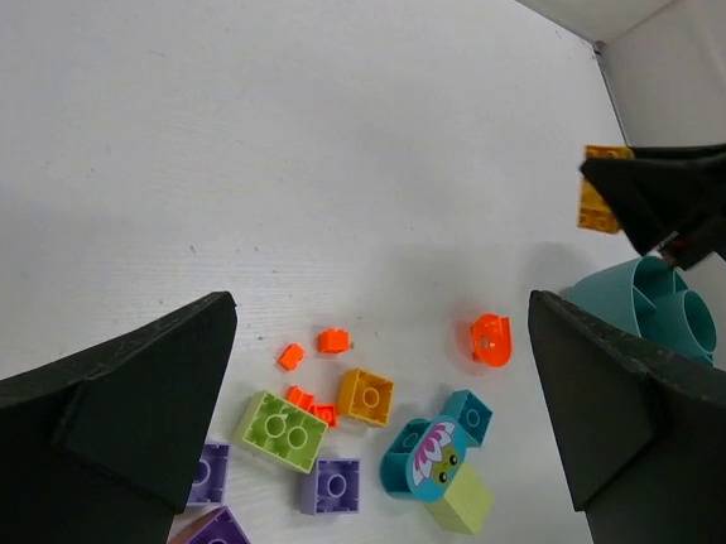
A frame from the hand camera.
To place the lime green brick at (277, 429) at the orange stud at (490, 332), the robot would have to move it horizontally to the right in the image.
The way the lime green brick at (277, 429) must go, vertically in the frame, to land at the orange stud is up.
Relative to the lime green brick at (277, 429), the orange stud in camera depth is farther.
